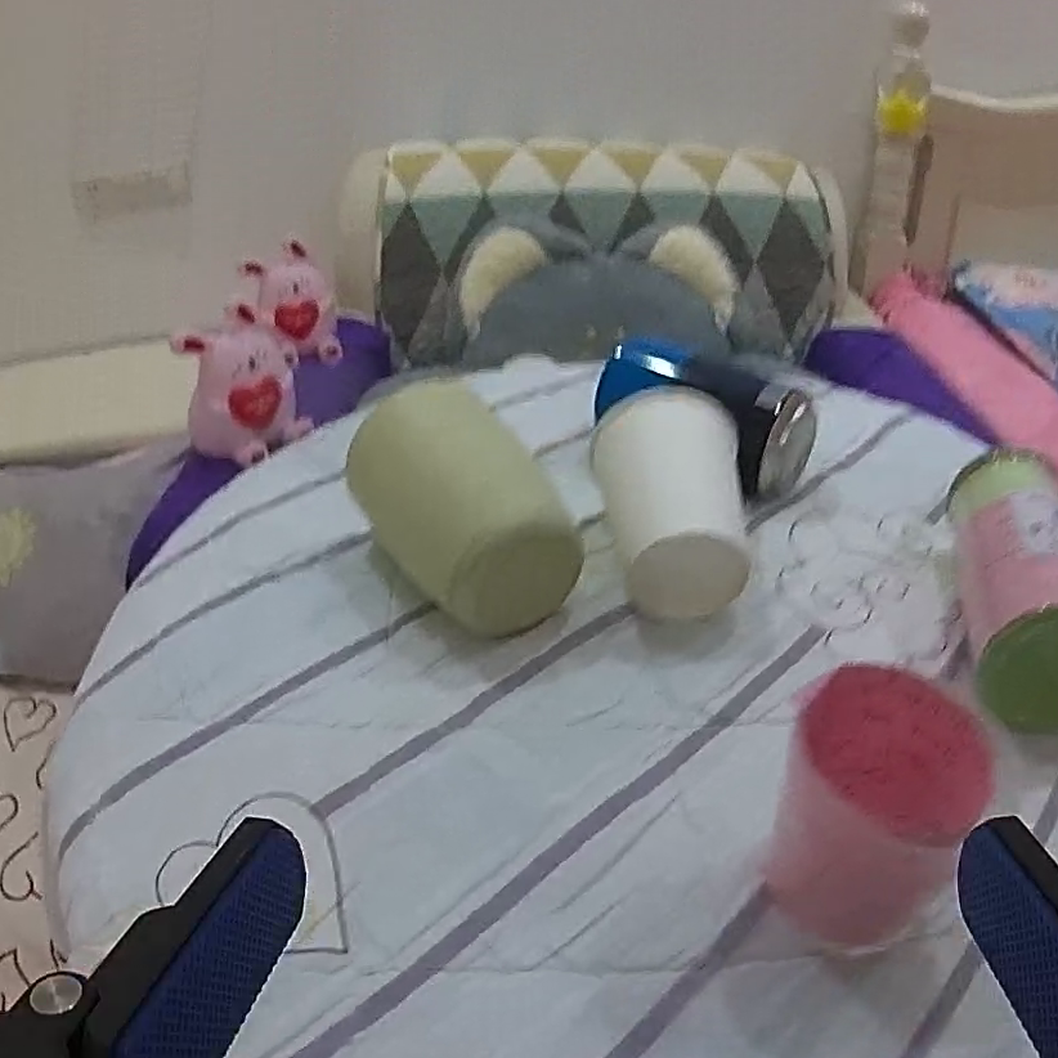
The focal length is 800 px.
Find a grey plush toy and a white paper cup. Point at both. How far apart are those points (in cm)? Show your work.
Grey plush toy: at (539, 286), depth ≈ 94.1 cm
White paper cup: at (668, 443), depth ≈ 34.2 cm
Gap in the image plane ≈ 34.6 cm
Depth gap = 94.1 − 34.2 = 59.9 cm
Total distance = √(gap in the image plane² + depth gap²) = √(34.6² + 59.9²) = 69.2 cm
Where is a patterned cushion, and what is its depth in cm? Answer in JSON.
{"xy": [439, 193], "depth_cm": 99.4}
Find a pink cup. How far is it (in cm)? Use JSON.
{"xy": [890, 769], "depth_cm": 20.7}
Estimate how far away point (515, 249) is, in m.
0.950
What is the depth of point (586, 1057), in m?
0.190
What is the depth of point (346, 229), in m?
1.007
